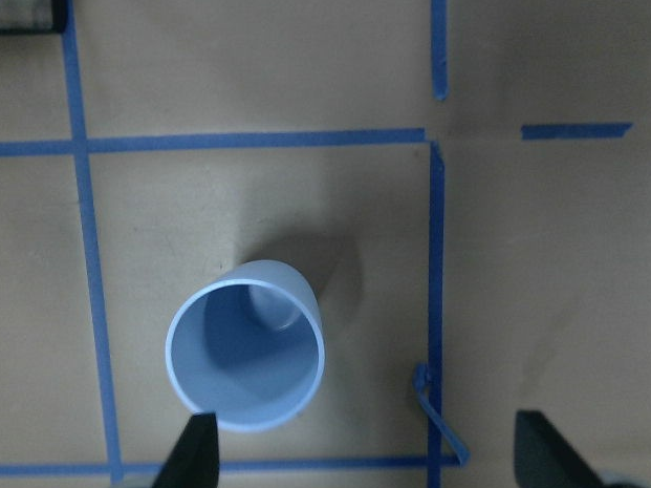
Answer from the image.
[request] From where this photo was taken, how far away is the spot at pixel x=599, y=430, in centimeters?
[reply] Approx. 35.8 centimeters.
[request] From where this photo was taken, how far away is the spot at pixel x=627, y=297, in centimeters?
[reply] Approx. 33.9 centimeters.
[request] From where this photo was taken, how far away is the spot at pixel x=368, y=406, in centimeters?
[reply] Approx. 35.8 centimeters.
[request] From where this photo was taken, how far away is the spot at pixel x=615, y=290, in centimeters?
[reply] Approx. 33.8 centimeters.
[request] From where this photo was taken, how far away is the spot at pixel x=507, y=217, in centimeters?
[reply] Approx. 33.0 centimeters.
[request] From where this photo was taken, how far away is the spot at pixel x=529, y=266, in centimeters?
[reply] Approx. 33.6 centimeters.
